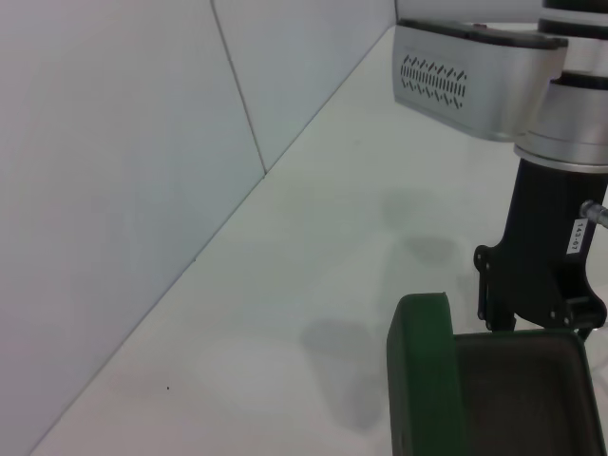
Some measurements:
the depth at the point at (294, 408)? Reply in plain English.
The camera is 418 mm from the point at (294, 408).
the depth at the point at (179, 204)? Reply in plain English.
The camera is 516 mm from the point at (179, 204).
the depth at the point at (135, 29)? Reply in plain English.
The camera is 429 mm from the point at (135, 29).
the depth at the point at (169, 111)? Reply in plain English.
The camera is 479 mm from the point at (169, 111).
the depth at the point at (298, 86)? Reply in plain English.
The camera is 653 mm from the point at (298, 86).
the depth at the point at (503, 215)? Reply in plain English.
The camera is 517 mm from the point at (503, 215).
